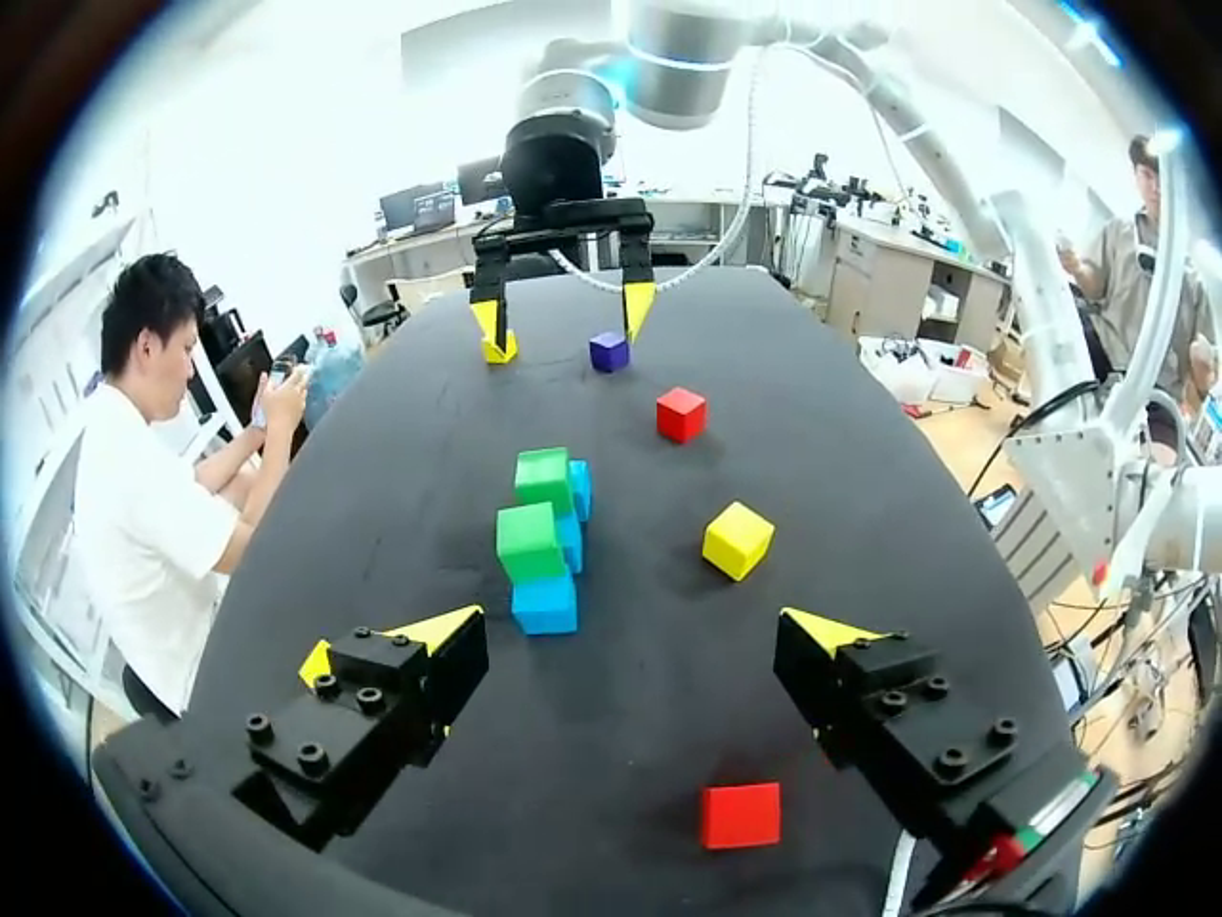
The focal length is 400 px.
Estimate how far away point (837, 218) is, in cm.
164.1
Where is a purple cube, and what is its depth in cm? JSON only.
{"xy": [608, 348], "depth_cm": 40.5}
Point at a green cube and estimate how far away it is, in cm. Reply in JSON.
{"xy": [527, 539], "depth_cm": 19.6}
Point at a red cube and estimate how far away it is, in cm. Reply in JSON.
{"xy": [680, 409], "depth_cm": 31.8}
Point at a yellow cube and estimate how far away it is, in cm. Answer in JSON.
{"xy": [736, 535], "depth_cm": 22.6}
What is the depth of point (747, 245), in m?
2.530
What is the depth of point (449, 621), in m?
0.091
